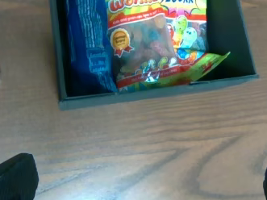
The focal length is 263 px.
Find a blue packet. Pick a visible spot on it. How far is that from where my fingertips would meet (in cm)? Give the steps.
Where the fingertips would meet: at (145, 168), depth ≈ 9.5 cm
Blue packet: at (86, 11), depth ≈ 27.0 cm
Forward = object depth − fingertip depth = 27.0 − 9.5 = 17.5 cm
Right of the fingertips ≈ -6.3 cm
Down from the fingertips ≈ -10.0 cm
Distance = √(forward² + right² + down²) = √(17.5² + (-6.3)² + (-10.0)²) = 21.1 cm
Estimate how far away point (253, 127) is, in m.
0.35
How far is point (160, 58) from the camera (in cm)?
30.2
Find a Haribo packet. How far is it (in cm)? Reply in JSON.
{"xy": [155, 19], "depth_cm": 31.5}
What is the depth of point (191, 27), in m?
0.34
